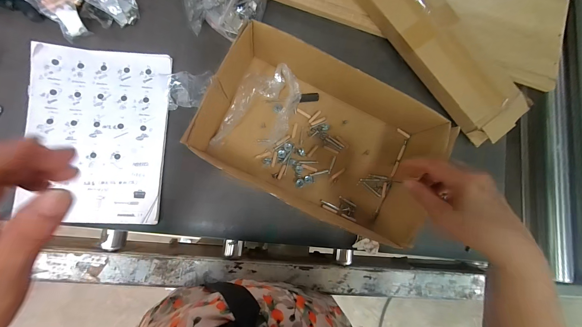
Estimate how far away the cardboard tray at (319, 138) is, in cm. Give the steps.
Edges: (199, 106), (424, 221)
Actual size ≈ 39.9 cm
Size in pixels = sqrt((424 - 199)^2 + (221 - 106)^2) = 253 px
Focal length ≈ 260 px
Depth = focal length * actual size / size in pixels = 260 * 39.9 / 253 = 41.0 cm
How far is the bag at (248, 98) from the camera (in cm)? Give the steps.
Edges: (285, 64), (210, 144)
Actual size ≈ 18.3 cm
Size in pixels = sqrt((285 - 210)^2 + (144 - 64)^2) = 110 px
Depth = focal length * actual size / size in pixels = 260 * 18.3 / 110 = 43.3 cm
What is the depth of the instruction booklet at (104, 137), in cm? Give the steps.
Edges: (98, 50), (98, 223)
Actual size ≈ 28.2 cm
Size in pixels = 223 - 50 = 173 px
Depth = focal length * actual size / size in pixels = 260 * 28.2 / 173 = 42.4 cm
